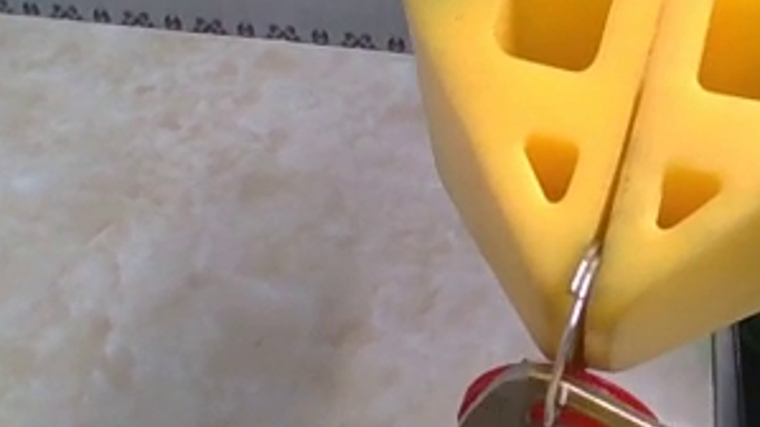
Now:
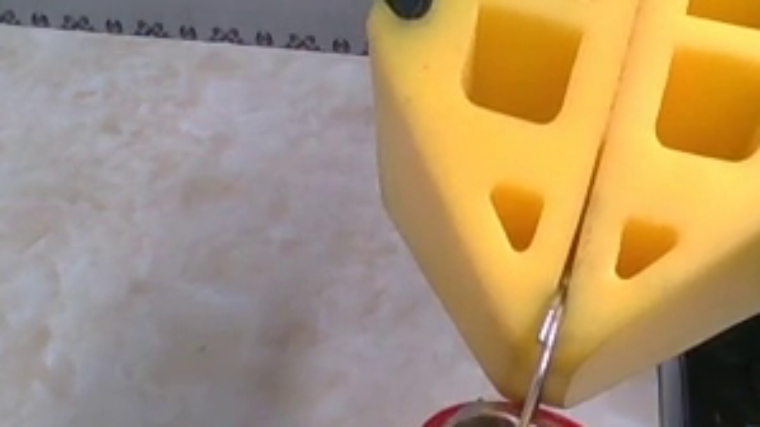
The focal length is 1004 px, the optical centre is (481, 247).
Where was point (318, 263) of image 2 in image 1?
[374, 260]
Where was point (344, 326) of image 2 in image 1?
[398, 324]
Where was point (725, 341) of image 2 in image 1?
out of view
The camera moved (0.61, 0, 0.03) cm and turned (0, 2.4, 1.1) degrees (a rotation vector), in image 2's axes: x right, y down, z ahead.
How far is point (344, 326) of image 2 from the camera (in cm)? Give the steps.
Match in image 1: (398, 324)
Lens distortion: small
Without the rotation = (398, 324) rotated by (0, -2.4, -1.1) degrees = (357, 326)
Parallax in x = 357 - 344 = 13 px
Pixels from centre = 357 - 481 = -124 px
Depth = (focal length * move right - pixels from centre * move ahead) / parallax = (1004 * 0.61 - (-124) * 0.03) / 13 = (612.44 - (-3.72)) / 13 = 616.16 / 13 = 47.4 cm
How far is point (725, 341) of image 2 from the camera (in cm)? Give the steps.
Match in image 1: out of view, so can't triangulate
Depth: about 44.2 cm
